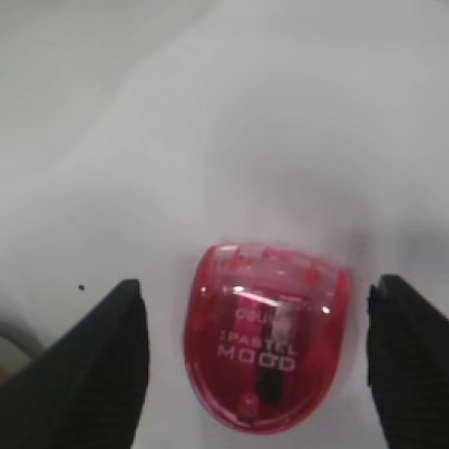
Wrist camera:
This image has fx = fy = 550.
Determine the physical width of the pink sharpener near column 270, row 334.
about 3.5 centimeters

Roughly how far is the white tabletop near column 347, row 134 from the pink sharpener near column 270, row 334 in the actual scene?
about 5.3 centimeters

